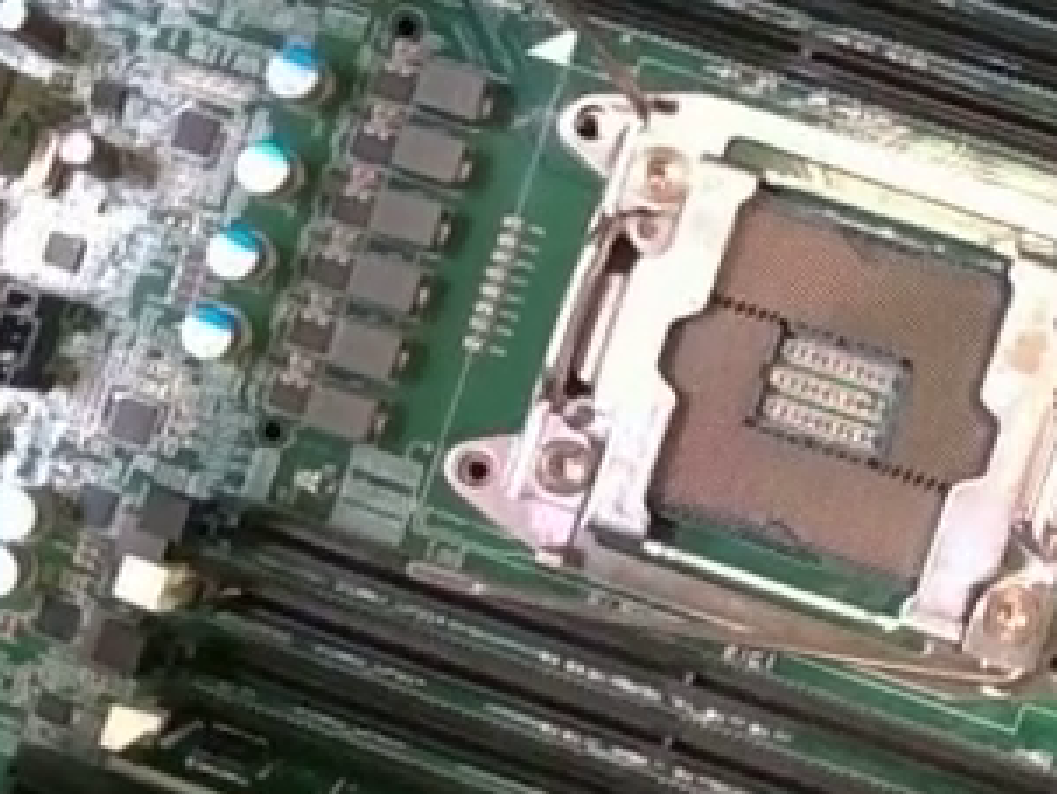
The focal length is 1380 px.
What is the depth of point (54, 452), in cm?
21.9
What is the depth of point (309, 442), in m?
0.216
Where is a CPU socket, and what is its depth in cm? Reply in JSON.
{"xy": [841, 365], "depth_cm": 21.0}
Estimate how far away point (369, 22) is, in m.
0.217
